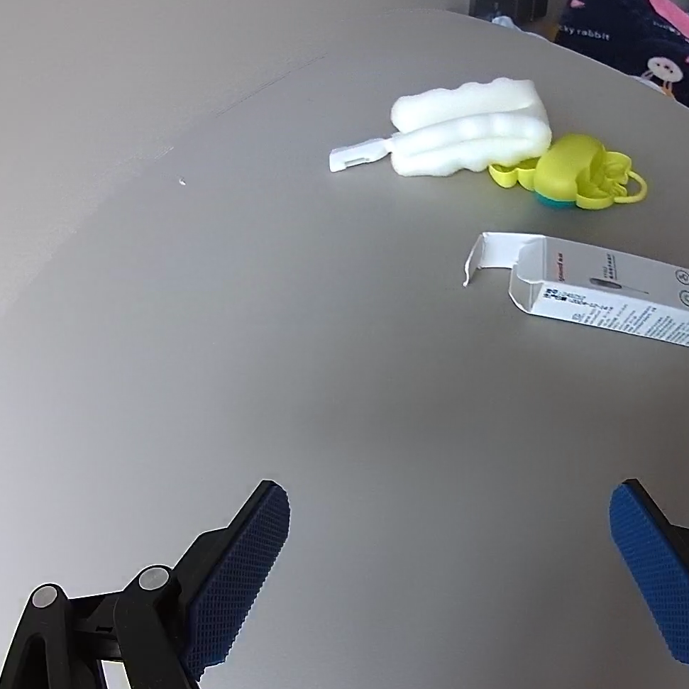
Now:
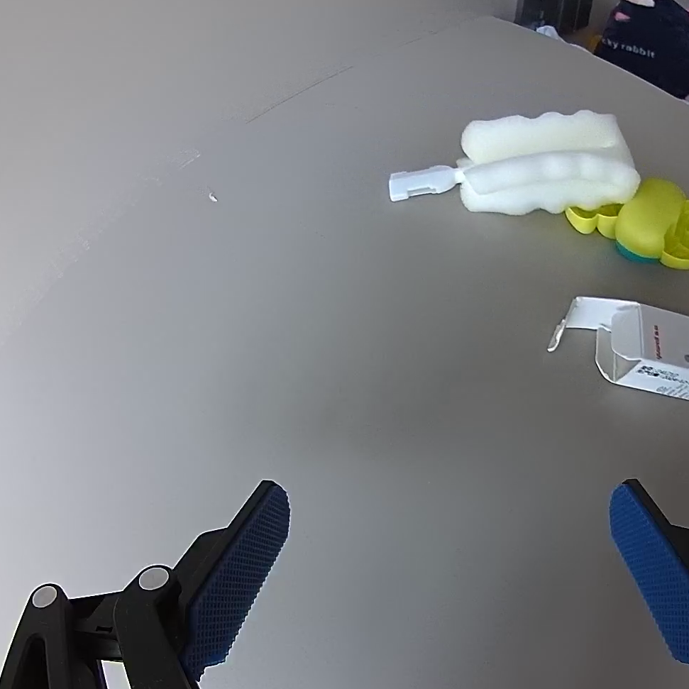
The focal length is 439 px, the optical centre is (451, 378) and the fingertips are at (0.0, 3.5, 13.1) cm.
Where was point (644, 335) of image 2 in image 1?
[547, 261]
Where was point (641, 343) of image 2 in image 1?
[544, 268]
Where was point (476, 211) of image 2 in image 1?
[406, 176]
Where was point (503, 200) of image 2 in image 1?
[428, 162]
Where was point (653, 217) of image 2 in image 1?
[566, 164]
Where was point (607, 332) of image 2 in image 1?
[516, 265]
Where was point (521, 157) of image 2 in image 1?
[441, 122]
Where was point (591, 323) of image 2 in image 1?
[504, 260]
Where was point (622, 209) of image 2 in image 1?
[539, 162]
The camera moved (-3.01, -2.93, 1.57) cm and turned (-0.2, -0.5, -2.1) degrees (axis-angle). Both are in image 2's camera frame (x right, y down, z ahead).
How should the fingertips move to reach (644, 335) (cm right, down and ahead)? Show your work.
Match in image 1: (547, 261)
Lens distortion: too large to triangulate
Estimated depth ~ 15.0 cm
Right of the camera ~ 7.1 cm
Down from the camera ~ -1.6 cm
Offset = (right, down, depth) - fingertips = (7.1, -1.6, 15.0) - (0.0, 3.5, 13.1) = (7.1, -5.1, 1.9) cm
Between the fingers? no
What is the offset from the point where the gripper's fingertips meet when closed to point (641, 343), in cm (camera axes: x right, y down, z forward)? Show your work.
Match in image 1: (544, 268)
Lens distortion: too large to triangulate
Estimated depth ~ 14.9 cm
Right of the camera ~ 6.9 cm
Down from the camera ~ -1.3 cm
Offset = (right, down, depth) - fingertips = (6.9, -1.3, 14.9) - (0.0, 3.5, 13.1) = (6.9, -4.8, 1.8) cm
Between the fingers? no
